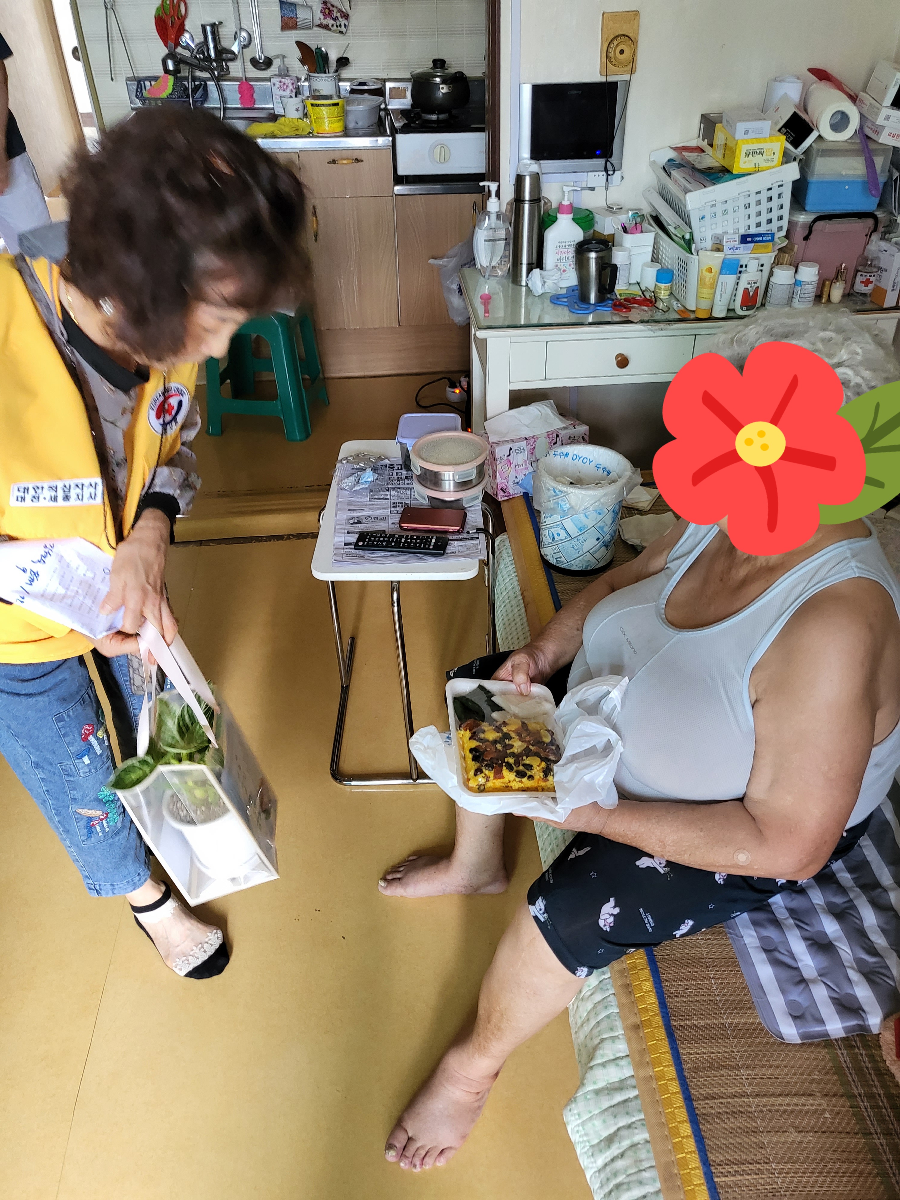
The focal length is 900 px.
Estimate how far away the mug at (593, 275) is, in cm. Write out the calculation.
Endpoints: (594, 239), (598, 304)
True size: about 14.2 cm
Size in the image = sqrt((598 - 594)^2 + (304 - 239)^2) = 65 px
Depth = focal length * true size / size in the image = 900 * 14.2 / 65 = 196.6 cm
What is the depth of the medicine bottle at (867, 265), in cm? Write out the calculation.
Endpoints: (874, 240), (860, 295)
True size: about 12.3 cm
Size in the image = sqrt((874 - 860)^2 + (295 - 240)^2) = 57 px
Depth = focal length * true size / size in the image = 900 * 12.3 / 57 = 194.2 cm
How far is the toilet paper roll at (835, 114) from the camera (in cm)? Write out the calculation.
Endpoints: (808, 88), (851, 135)
True size: about 13.4 cm
Size in the image = sqrt((851 - 808)^2 + (135 - 88)^2) = 64 px
Depth = focal length * true size / size in the image = 900 * 13.4 / 64 = 188.4 cm
